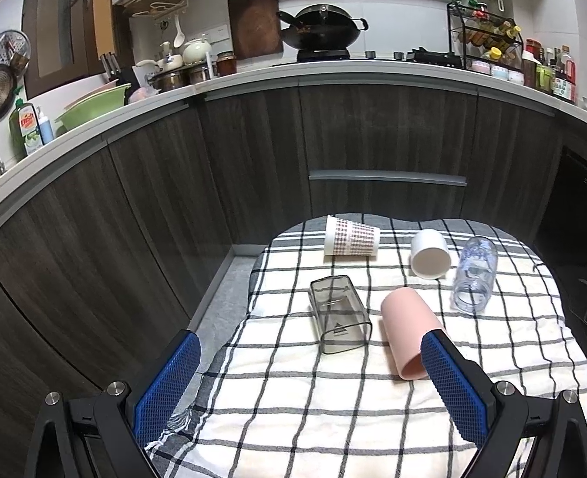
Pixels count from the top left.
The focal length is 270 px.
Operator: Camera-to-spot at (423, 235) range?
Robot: Estimated at 410 mm.
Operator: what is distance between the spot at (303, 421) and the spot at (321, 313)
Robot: 134 mm
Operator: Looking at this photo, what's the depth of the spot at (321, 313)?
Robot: I'd estimate 319 mm.
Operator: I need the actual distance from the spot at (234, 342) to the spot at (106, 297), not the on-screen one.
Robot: That's roughly 409 mm.
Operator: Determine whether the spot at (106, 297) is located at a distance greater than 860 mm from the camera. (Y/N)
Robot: N
